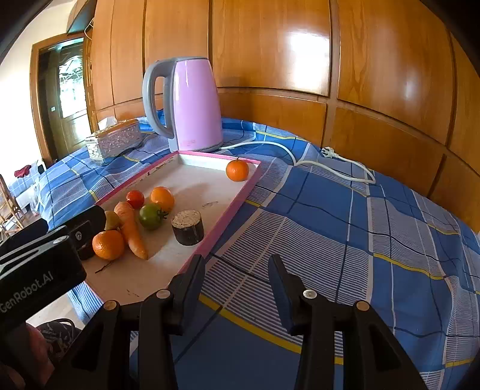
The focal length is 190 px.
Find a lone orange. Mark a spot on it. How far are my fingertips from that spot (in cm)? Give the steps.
Where the fingertips would meet: at (237, 260), depth: about 12.9 cm
Lone orange: at (237, 169), depth: about 29.6 cm
Ahead = object depth - fingertip depth = 29.6 - 12.9 = 16.7 cm
Right of the fingertips: about 0.1 cm
Down from the fingertips: about -10.1 cm
Total distance = sqrt(ahead^2 + right^2 + down^2) = sqrt(16.7^2 + 0.1^2 + (-10.1)^2) = 19.5 cm
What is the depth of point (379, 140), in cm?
35.5
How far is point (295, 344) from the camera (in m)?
0.118
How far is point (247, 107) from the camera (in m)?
0.506
